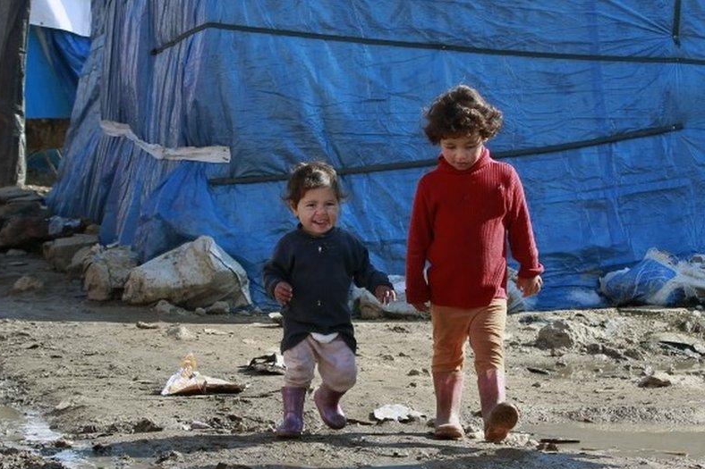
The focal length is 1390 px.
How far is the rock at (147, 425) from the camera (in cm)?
548.8
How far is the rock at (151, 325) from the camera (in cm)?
818.0
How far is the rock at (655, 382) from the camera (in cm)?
668.4
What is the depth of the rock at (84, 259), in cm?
1000.0
